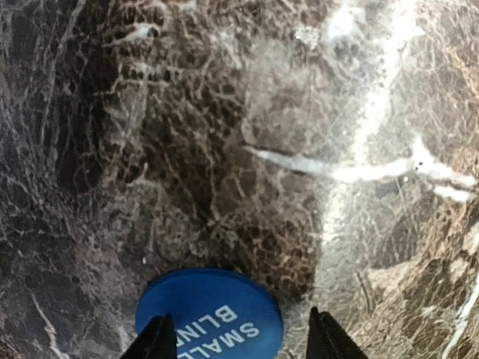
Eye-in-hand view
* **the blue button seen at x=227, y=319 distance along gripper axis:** 0.5 centimeters
